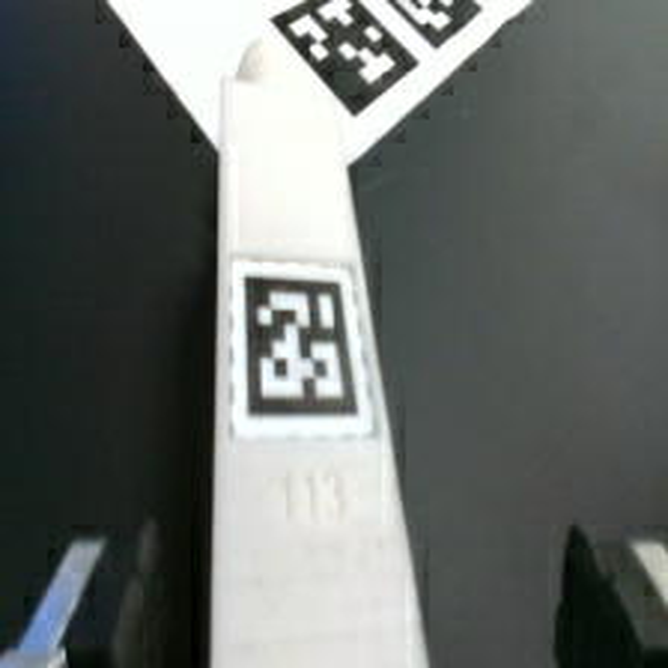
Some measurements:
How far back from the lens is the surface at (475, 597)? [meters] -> 0.11 meters
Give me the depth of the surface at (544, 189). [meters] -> 0.19 meters
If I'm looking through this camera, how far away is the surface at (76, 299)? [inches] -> 5 inches
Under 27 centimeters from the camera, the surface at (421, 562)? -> yes
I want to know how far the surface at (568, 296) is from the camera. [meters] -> 0.16 meters
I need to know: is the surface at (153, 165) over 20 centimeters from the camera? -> no
